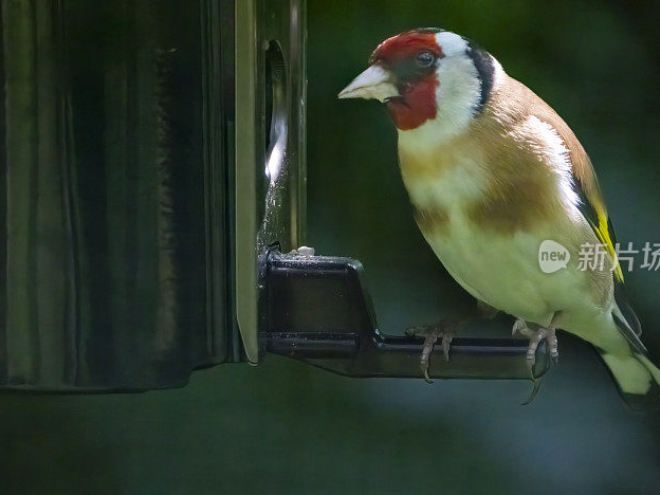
Can I get the width of the black plastic perch seen at x=353, y=335, in mm? Number only. Answer: 28
Quick one: is the bird seen at x=507, y=200 under 82 mm wide? Write 1 for yes and 0 for no. Answer: 1
The black plastic perch seen at x=353, y=335 — real length, in mm? Number only. Answer: 71
